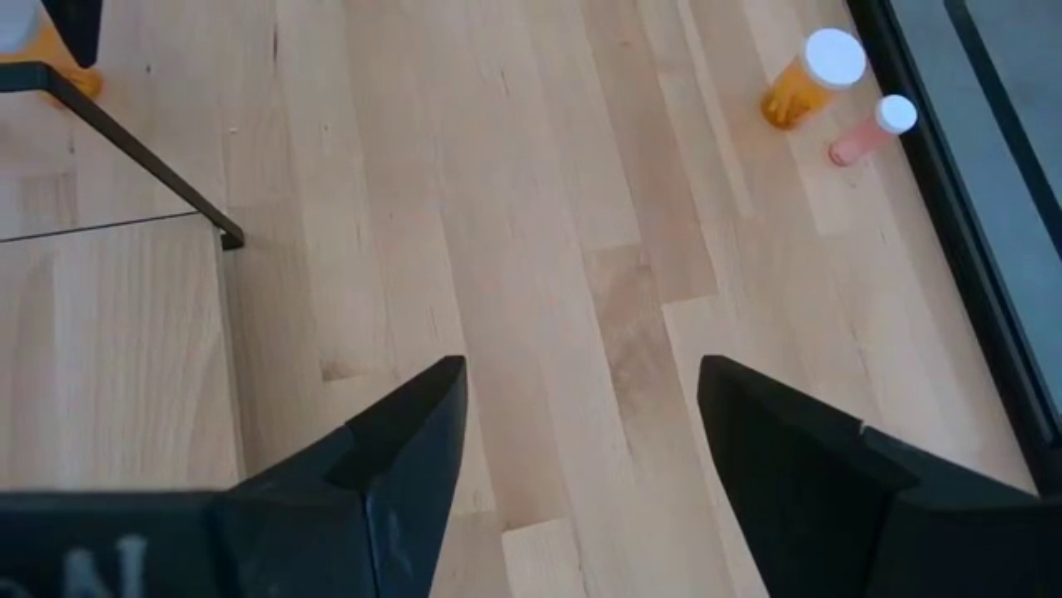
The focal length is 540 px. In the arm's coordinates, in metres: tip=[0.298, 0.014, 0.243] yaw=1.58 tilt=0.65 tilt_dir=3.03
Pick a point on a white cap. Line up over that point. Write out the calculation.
White cap: pixel (835, 57)
Going straight down, the gripper lands at: (511, 434)
Error right in the picture ≈ 0.217 m
Error up in the picture ≈ 0.255 m
Picture right, in the arm's axes = (cos(yaw), sin(yaw)) = (cos(1.58), sin(1.58)) = (-0.009, 1.000)
Picture up, in the arm's axes = (-sin(yaw), cos(yaw)) = (-1.000, -0.009)
Move = error right × picture right + error up × picture up = 0.217 × (-0.009, 1.000) + 0.255 × (-1.000, -0.009) = (-0.257, 0.215) m
New position = tip + move = (0.298, 0.014) + (-0.257, 0.215) = (0.041, 0.229) m
Length of the move = √((-0.257)² + 0.215²) = 0.335 m
Lined up to begin with (within 0.02 m)? 0.335 ≥ 0.02, so no
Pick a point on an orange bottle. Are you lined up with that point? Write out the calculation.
Orange bottle: pixel (30, 42)
Going straight down, the gripper lands at: (511, 434)
Error right in the picture ≈ -0.299 m
Error up in the picture ≈ 0.224 m
Picture right, in the arm's axes = (cos(yaw), sin(yaw)) = (cos(1.58), sin(1.58)) = (-0.009, 1.000)
Picture up, in the arm's axes = (-sin(yaw), cos(yaw)) = (-1.000, -0.009)
Move = error right × picture right + error up × picture up = -0.299 × (-0.009, 1.000) + 0.224 × (-1.000, -0.009) = (-0.221, -0.301) m
New position = tip + move = (0.298, 0.014) + (-0.221, -0.301) = (0.077, -0.287) m
Length of the move = √((-0.221)² + (-0.301)²) = 0.373 m
Lined up (within 0.02 m)? 0.373 ≥ 0.02, so no
